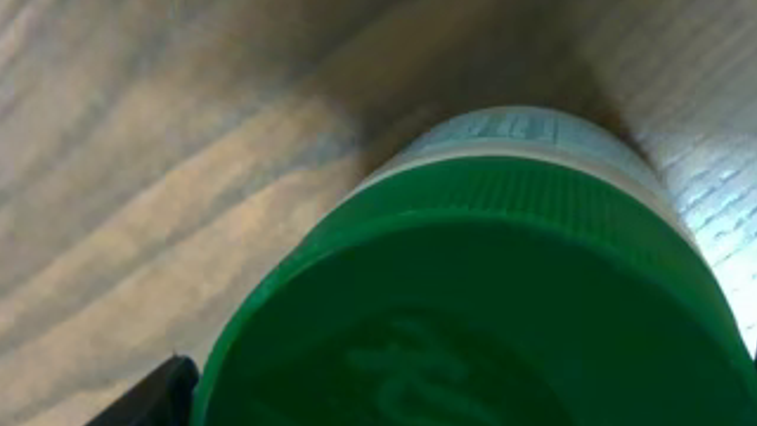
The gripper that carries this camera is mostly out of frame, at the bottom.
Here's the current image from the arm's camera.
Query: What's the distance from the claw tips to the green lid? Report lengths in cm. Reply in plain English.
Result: It measures 2.1 centimeters.
